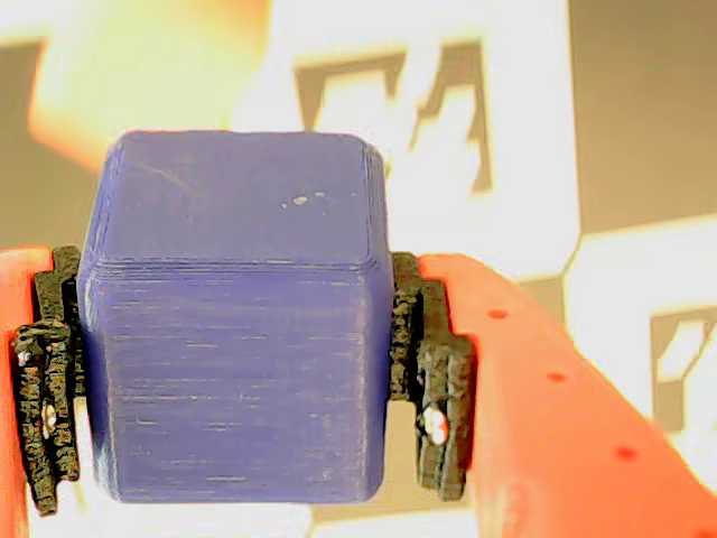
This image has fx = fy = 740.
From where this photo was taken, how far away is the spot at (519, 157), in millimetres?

163 mm

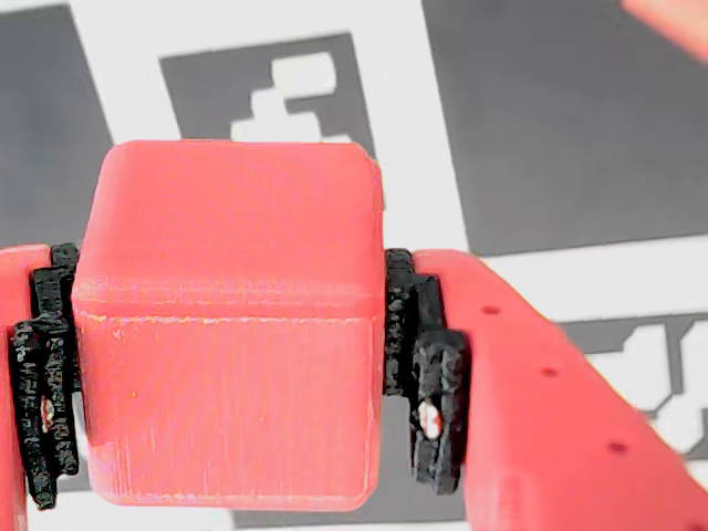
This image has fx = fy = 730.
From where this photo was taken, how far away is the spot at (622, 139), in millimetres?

152 mm

